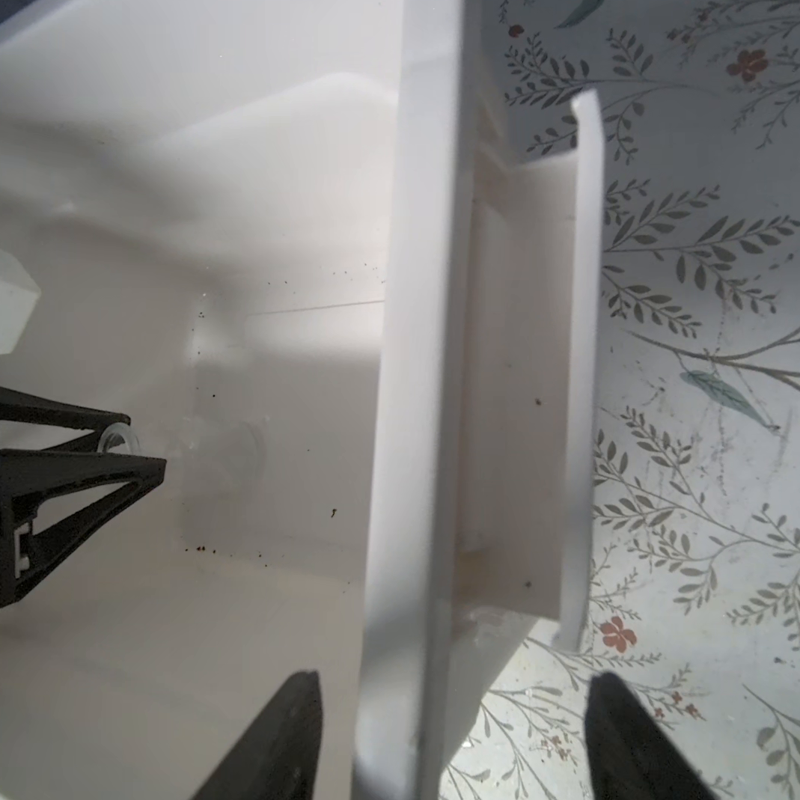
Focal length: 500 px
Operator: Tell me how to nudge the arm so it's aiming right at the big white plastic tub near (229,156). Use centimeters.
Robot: left: 9.6 / up: 8.3
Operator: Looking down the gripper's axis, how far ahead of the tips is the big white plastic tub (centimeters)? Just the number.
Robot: 18.6
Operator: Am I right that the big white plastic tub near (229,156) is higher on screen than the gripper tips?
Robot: yes
